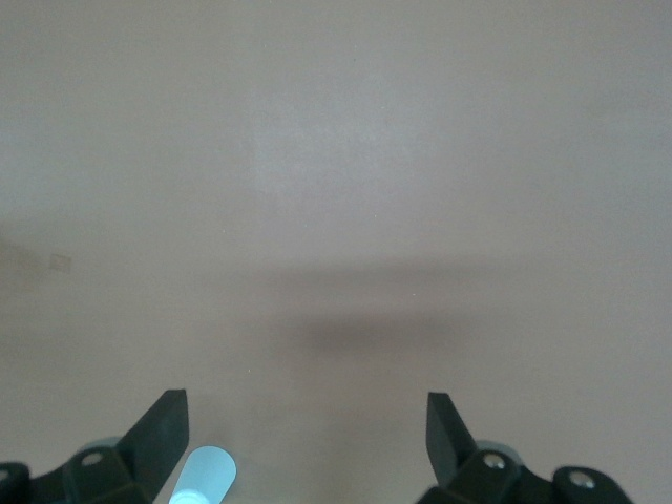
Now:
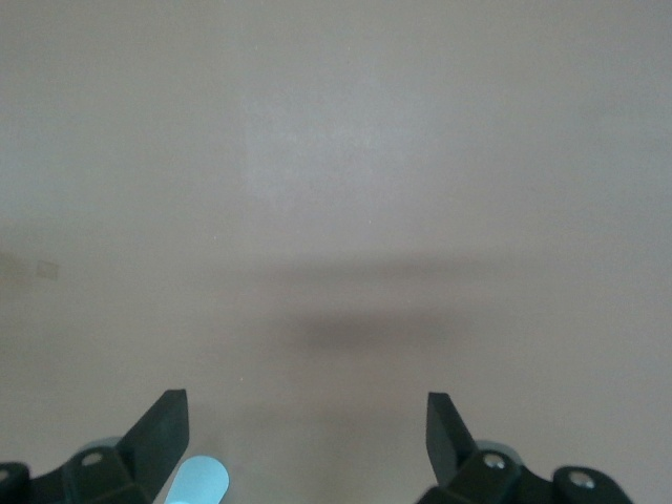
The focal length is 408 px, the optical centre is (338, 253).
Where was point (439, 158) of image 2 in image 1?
[444, 153]
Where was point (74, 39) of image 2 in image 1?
[88, 38]
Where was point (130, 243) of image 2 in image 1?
[141, 236]
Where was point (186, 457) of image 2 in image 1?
[194, 448]
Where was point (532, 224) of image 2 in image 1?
[536, 218]
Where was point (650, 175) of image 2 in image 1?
[653, 170]
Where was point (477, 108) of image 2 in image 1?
[481, 104]
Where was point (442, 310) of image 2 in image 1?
[446, 303]
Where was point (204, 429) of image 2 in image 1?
[212, 420]
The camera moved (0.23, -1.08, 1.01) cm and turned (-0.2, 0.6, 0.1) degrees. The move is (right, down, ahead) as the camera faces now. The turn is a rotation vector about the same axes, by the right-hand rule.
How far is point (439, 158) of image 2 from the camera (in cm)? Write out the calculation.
Same point in image 1: (444, 153)
Lens distortion: small
With the camera's turn undone = (444, 153) rotated by (0.2, -0.6, -0.1) degrees = (439, 152)
Disparity in y = 152 - 158 = -6 px, too small to triangulate
Depth ~ 51.6 cm
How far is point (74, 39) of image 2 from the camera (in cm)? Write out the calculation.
Same point in image 1: (88, 38)
Lens distortion: small
With the camera's turn undone = (88, 38) rotated by (0.2, -0.6, -0.1) degrees = (81, 35)
Disparity in x = 81 - 74 = 7 px, too small to triangulate
Depth ~ 50.5 cm
